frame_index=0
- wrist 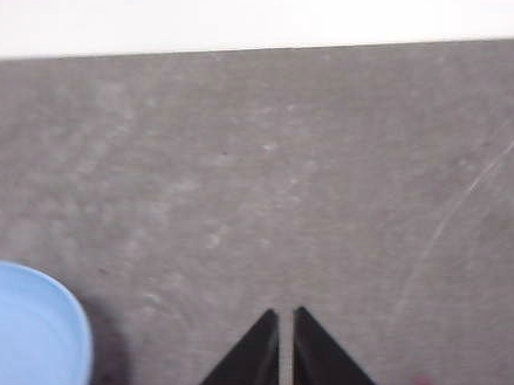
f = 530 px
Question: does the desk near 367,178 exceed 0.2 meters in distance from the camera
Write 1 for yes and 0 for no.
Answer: 1

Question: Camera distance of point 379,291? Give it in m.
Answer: 0.308 meters

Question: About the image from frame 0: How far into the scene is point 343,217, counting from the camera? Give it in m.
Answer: 0.373 meters

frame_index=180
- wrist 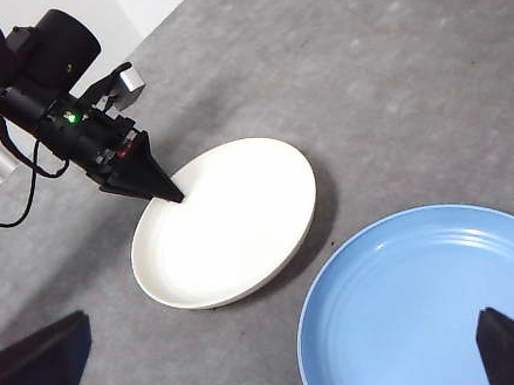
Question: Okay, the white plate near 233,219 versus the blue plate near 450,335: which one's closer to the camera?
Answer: The blue plate

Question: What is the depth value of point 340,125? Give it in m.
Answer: 0.551 meters

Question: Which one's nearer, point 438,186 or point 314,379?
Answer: Point 314,379

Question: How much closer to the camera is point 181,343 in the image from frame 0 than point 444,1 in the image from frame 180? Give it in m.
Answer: 0.310 meters

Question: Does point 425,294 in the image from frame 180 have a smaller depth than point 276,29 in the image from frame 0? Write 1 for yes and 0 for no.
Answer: 1

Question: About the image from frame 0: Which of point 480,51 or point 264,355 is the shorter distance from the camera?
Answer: Point 264,355

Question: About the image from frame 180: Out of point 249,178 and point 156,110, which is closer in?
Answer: Point 249,178

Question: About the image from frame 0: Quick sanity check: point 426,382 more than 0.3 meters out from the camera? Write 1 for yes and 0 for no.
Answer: 0

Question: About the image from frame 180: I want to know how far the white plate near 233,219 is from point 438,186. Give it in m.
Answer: 0.197 meters

